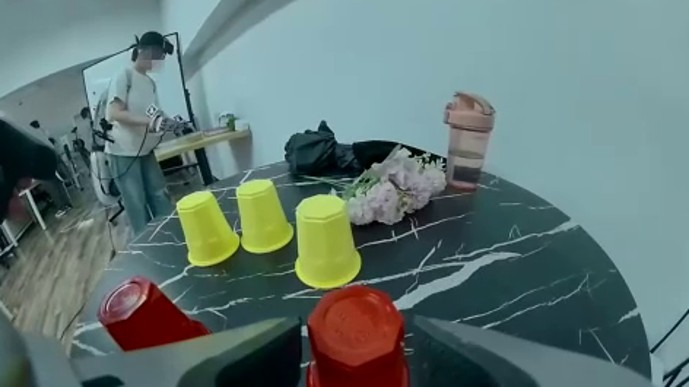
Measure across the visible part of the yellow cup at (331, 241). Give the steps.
True size ~ 5.2 cm
Endpoints: (298, 241), (352, 241)
Apparent size = 352 - 298 = 54 px
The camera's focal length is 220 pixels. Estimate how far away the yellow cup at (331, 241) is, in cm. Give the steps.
Distance from the camera = focal length * true size / apparent size = 220 * 5.2 / 54 = 21.2 cm
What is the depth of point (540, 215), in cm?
32.5
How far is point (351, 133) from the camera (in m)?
0.78
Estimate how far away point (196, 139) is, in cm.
116.5
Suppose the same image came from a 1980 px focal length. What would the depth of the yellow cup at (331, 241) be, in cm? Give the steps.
Distance from the camera = focal length * true size / apparent size = 1980 * 5.2 / 54 = 190.7 cm
